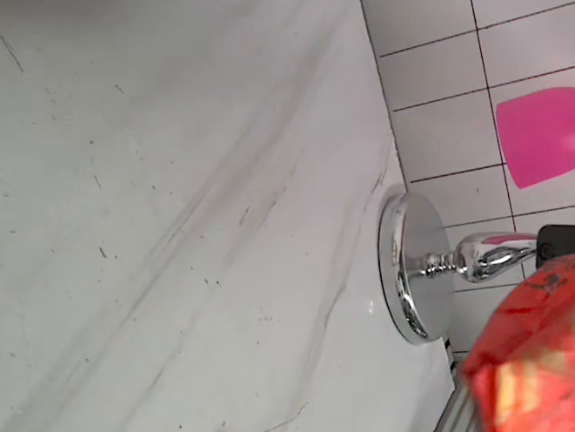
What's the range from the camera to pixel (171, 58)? Approximately 37.9 cm
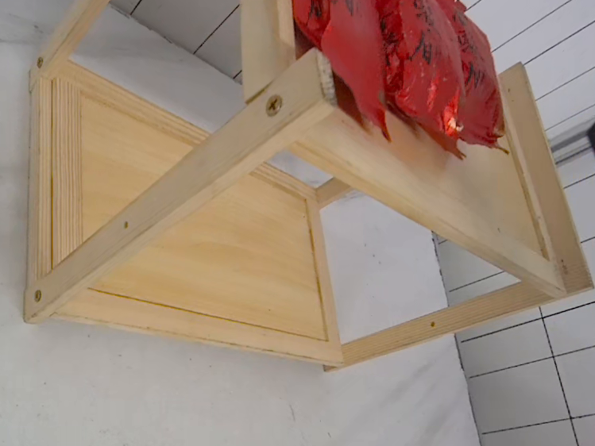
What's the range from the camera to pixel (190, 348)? Approximately 39.4 cm
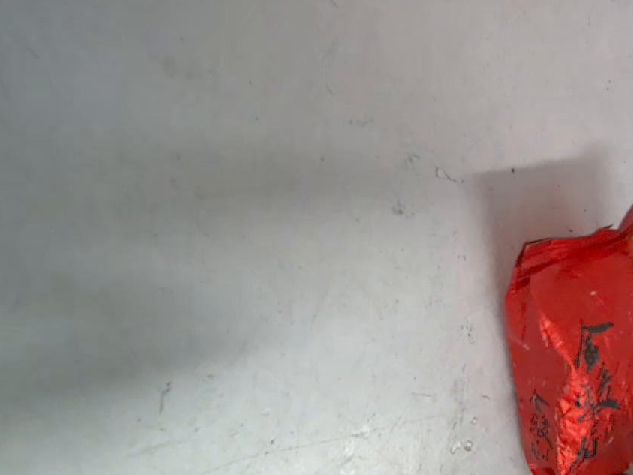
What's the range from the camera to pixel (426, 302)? Approximately 14.9 cm
